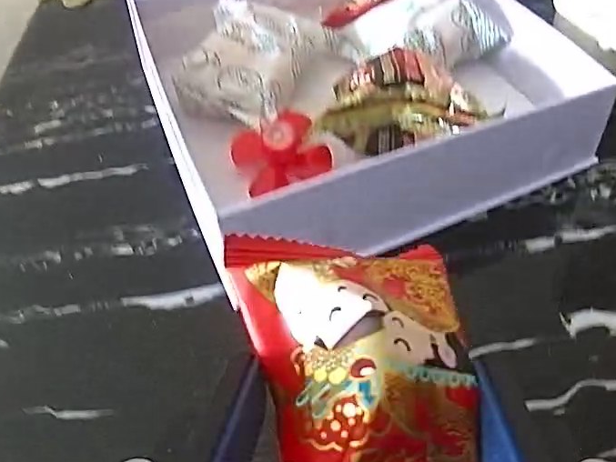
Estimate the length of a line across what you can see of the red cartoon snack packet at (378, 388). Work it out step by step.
Real size: about 4.1 cm
Edge pixels: (272, 395), (477, 383)
Size in pixels = sqrt((477 - 272)^2 + (395 - 383)^2) = 205 px
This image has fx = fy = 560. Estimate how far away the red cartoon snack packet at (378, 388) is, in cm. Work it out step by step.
Depth = focal length * real size / size in pixels = 560 * 4.1 / 205 = 11.2 cm
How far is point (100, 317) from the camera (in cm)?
24.1
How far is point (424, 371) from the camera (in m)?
0.103
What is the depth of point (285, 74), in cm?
31.7
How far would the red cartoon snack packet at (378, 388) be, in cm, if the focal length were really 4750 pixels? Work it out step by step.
Depth = focal length * real size / size in pixels = 4750 * 4.1 / 205 = 95.0 cm
